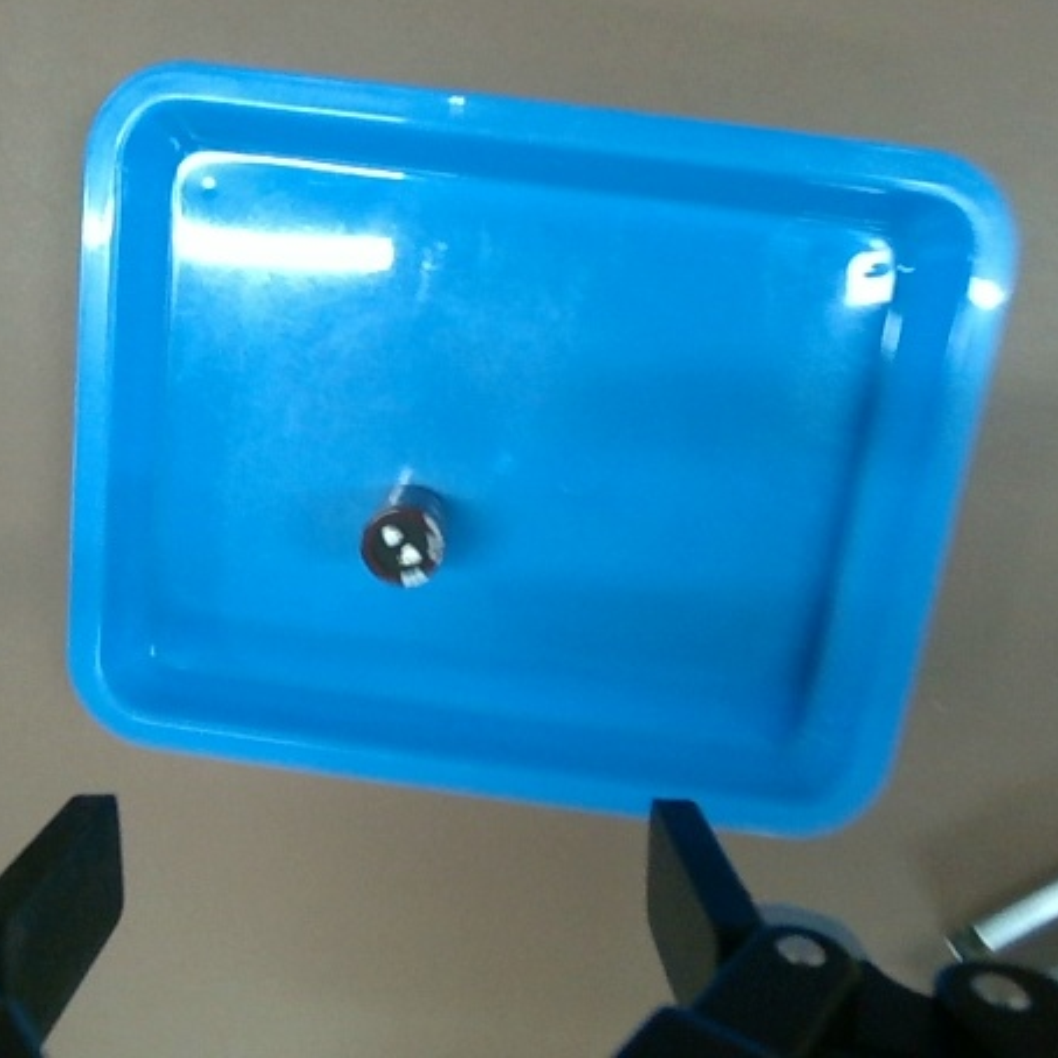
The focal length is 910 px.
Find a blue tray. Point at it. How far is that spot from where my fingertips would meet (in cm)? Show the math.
Where the fingertips would meet: pixel (384, 850), depth ≈ 16.4 cm
Blue tray: pixel (674, 357), depth ≈ 35.7 cm
Forward = object depth − fingertip depth = 35.7 − 16.4 = 19.3 cm
Right of the fingertips ≈ 10.3 cm
Down from the fingertips ≈ -12.2 cm
Total distance = √(forward² + right² + down²) = √(19.3² + 10.3² + (-12.2)²) = 25.0 cm
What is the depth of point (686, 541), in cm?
37.3
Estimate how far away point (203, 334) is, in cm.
36.4
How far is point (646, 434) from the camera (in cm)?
36.4
